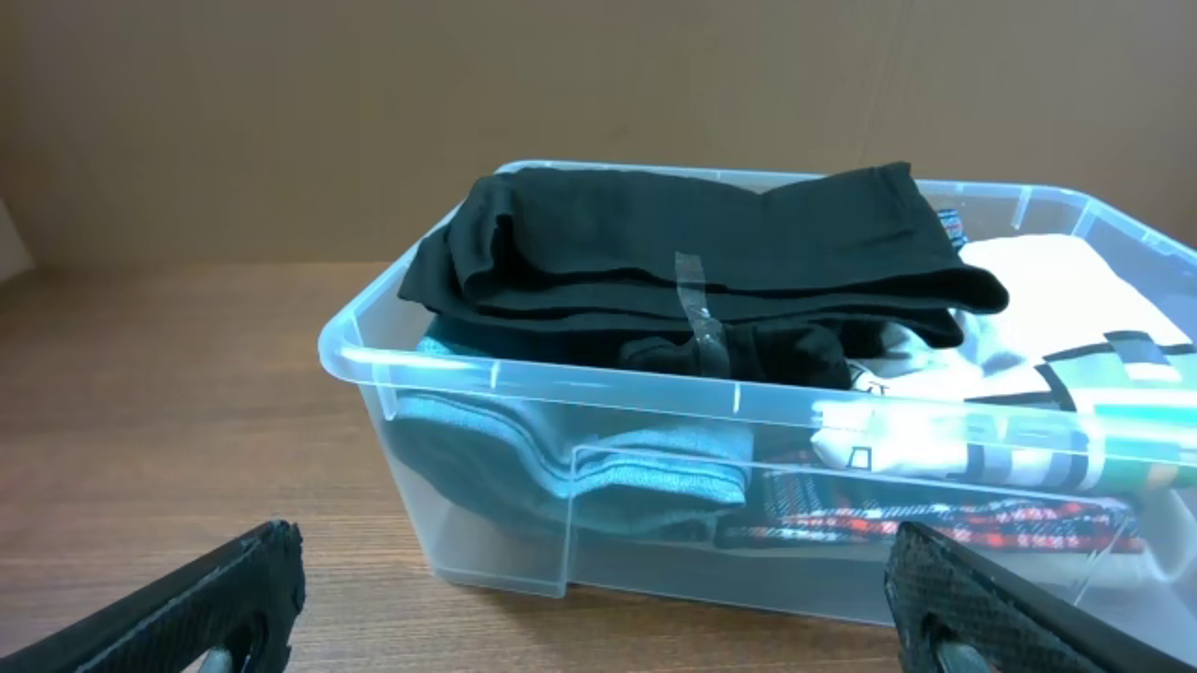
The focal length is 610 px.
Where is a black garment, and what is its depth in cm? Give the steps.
Pixel: (825, 251)
Edge pixels: (420, 250), (957, 256)
Size in the image = √((957 − 420)² + (256 − 250)²) = 537 px
True size ≈ 23.7 cm
Depth = focal length × true size / size in the image = 610 × 23.7 / 537 = 26.9 cm
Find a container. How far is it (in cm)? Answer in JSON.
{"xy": [547, 543], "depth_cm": 26.2}
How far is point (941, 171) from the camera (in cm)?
58.3
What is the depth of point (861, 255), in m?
0.283
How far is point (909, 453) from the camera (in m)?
0.200
